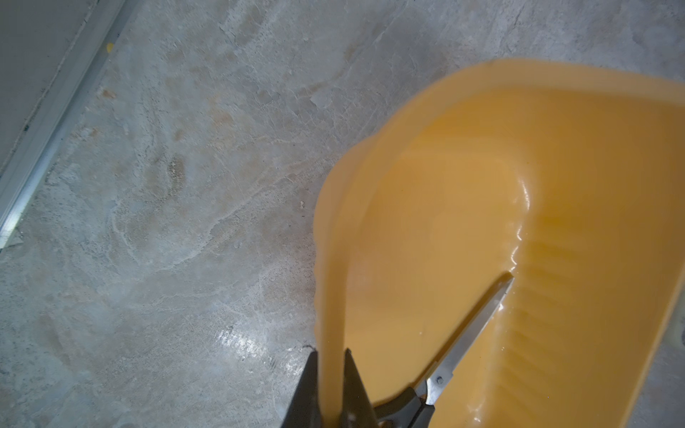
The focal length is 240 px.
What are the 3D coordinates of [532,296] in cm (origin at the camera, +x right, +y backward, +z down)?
(13.5, -16.3, 4.8)

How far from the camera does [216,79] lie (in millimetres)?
172

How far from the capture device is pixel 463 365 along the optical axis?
17.1 centimetres

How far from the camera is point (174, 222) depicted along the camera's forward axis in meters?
0.169

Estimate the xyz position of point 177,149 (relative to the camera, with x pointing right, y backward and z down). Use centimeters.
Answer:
(-11.2, -17.0, -4.8)

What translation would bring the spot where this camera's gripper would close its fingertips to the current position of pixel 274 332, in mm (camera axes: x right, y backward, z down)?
(-44, -79, 25)

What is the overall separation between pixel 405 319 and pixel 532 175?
0.382ft

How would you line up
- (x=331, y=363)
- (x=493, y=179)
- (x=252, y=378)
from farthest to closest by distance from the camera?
(x=252, y=378) > (x=493, y=179) > (x=331, y=363)

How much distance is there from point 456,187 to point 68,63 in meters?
0.271

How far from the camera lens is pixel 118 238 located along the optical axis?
166 mm

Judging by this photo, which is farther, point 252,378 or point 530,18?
point 530,18

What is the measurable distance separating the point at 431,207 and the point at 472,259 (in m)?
0.046

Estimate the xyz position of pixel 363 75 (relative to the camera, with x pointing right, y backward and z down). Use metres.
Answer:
(0.021, -0.183, -0.104)

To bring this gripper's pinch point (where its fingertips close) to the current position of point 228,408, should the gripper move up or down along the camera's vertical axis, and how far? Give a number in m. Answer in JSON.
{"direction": "down", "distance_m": 0.074}

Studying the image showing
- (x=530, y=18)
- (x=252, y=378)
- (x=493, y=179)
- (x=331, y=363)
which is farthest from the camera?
(x=530, y=18)

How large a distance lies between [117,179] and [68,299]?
0.083 m

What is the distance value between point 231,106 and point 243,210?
0.071m

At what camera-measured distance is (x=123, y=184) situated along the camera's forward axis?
0.166 meters

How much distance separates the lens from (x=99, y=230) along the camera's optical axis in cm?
16.5

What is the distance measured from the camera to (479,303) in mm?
165

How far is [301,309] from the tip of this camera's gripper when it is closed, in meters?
0.085

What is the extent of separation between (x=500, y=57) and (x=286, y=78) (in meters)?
0.172

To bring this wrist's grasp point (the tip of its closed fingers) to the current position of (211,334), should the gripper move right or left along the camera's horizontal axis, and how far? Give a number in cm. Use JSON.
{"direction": "left", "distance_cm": 8.8}

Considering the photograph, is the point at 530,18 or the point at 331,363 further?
the point at 530,18

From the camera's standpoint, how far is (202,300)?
0.171m

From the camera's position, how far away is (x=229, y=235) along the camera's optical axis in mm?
173

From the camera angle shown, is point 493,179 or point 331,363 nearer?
point 331,363
